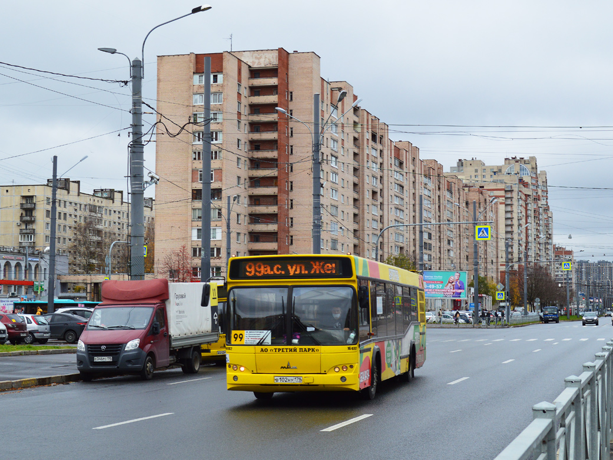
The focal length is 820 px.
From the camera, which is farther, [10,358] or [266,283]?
[10,358]

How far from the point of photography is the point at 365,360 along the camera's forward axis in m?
14.4

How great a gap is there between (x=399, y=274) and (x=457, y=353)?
1344 cm

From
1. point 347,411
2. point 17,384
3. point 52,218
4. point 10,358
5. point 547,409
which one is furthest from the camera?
point 52,218

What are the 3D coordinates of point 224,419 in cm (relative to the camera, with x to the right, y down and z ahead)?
(-124, 288, 1248)

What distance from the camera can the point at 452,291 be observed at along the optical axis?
7367cm

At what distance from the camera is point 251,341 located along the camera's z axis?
45.7ft

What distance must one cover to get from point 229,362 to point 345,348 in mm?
2015

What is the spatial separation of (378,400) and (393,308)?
283cm

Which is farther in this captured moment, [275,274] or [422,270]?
[422,270]

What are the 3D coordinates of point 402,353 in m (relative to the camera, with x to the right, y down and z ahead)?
(2.16, 2.77, 18.52)

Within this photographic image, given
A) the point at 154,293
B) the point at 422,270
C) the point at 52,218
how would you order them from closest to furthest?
the point at 154,293
the point at 52,218
the point at 422,270

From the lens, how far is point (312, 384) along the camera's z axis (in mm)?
13574

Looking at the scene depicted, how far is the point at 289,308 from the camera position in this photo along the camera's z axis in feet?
45.9

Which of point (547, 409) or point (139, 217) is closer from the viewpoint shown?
point (547, 409)

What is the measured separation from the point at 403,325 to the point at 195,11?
38.4ft

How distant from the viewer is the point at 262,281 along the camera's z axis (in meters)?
14.3

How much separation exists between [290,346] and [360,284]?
1754 mm

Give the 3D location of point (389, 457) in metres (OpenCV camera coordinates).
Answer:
(0.93, 2.55, 9.23)

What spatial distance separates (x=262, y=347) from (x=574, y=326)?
228 feet

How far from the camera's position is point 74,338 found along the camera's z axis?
42335 mm

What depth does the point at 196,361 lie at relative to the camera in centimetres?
2347

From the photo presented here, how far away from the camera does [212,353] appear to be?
82.3ft
